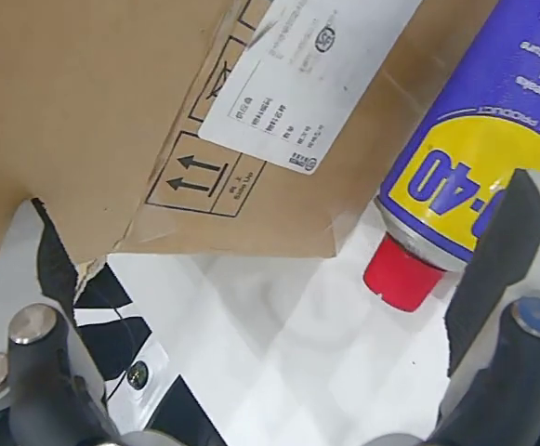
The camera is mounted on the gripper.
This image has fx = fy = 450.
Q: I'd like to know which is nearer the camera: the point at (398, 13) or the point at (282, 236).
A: The point at (398, 13).
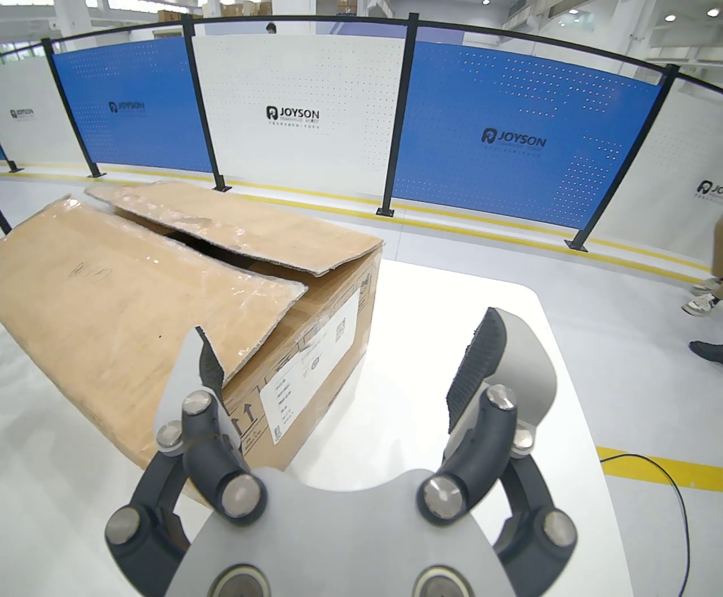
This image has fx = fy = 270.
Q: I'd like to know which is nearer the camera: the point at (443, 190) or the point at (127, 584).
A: The point at (127, 584).
